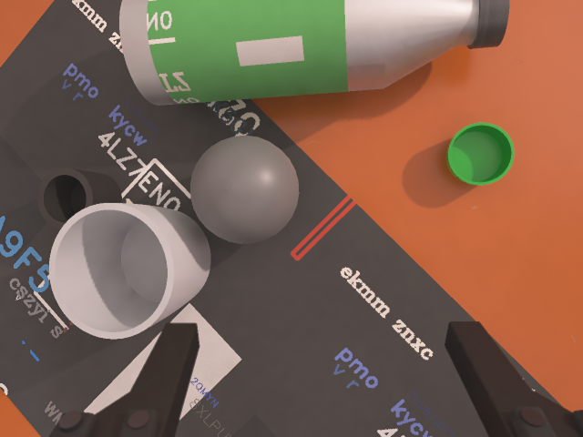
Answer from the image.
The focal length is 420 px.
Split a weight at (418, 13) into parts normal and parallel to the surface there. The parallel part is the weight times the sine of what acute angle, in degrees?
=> 29°.
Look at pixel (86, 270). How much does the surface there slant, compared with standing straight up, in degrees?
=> 2°.
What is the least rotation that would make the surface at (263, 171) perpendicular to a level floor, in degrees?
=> 53°.
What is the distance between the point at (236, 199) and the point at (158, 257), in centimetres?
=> 9.8 cm.
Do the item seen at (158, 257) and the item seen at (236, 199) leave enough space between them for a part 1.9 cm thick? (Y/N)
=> N.
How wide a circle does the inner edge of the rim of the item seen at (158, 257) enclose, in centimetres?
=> 6.4 cm.
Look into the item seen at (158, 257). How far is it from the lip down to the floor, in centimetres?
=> 5.8 cm.
